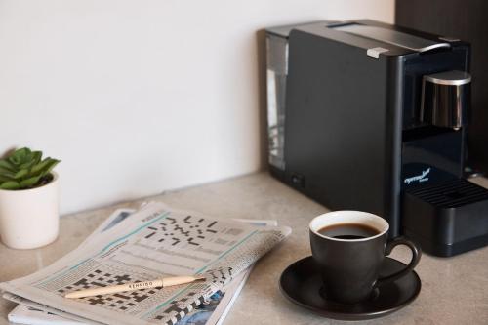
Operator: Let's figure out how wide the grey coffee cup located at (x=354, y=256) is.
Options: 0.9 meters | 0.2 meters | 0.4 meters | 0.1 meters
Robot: 0.1 meters
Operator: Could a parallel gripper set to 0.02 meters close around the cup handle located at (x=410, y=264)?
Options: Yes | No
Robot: No
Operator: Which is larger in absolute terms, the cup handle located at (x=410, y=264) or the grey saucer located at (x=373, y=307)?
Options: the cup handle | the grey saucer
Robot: the grey saucer
